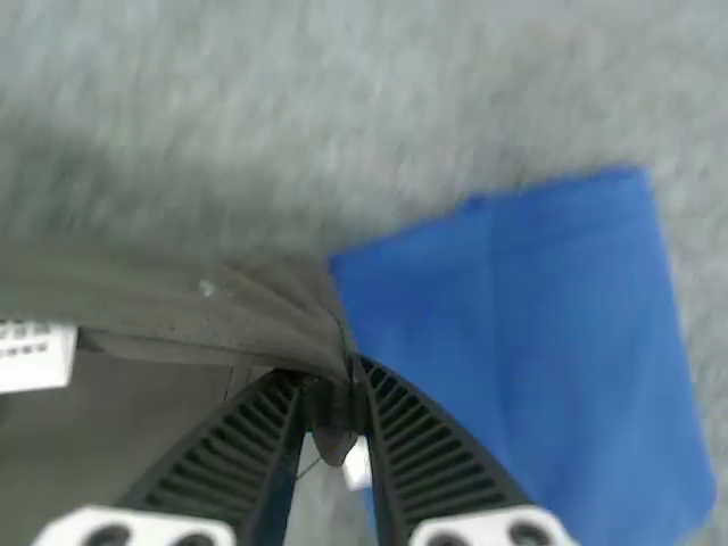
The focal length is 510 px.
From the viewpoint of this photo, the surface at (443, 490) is 8.6 centimeters away.
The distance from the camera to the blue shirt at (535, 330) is 21.6 centimeters.
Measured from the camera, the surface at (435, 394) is 20.5 centimeters away.
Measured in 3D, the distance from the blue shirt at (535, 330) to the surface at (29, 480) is 19.6 centimeters.
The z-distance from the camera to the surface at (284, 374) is 11.9 centimeters.
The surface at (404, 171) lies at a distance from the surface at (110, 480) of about 16.3 centimeters.
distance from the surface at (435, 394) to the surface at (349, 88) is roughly 13.5 centimeters
